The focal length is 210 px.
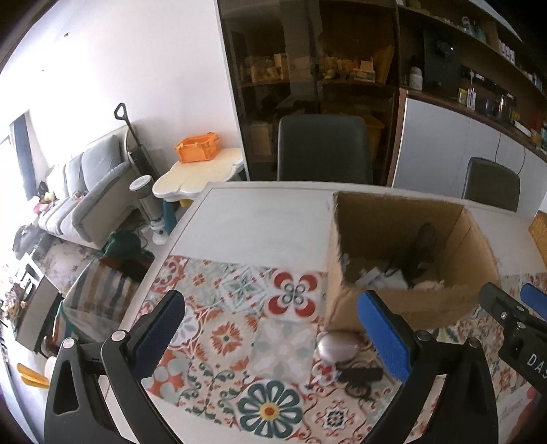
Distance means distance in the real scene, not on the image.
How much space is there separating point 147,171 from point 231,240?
61.27 inches

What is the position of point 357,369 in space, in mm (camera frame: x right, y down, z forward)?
(114, 181, 218)

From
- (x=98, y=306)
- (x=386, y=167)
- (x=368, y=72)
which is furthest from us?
(x=386, y=167)

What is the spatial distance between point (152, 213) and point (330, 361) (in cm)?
154.8

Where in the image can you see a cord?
[359,375]

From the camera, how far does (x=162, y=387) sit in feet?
0.77

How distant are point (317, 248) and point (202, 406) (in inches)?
13.93

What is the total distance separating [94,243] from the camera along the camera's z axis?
1289 millimetres

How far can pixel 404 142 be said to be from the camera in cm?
78.4

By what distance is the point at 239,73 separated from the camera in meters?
0.86

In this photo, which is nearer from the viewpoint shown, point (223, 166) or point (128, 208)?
point (223, 166)

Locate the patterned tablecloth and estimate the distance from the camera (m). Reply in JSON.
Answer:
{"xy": [239, 293], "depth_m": 0.358}

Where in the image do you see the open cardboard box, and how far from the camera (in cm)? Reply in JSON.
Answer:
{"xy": [403, 307], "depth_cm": 19.0}

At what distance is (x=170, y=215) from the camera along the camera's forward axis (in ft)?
4.41

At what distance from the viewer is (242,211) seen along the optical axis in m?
0.52

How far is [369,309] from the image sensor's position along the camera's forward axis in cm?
9.3

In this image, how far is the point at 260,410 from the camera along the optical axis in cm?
21.2

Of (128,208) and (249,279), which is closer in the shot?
(249,279)

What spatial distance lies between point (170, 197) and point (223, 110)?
726 mm

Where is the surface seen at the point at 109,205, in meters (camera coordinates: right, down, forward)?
(-1.394, -0.235, 1.413)
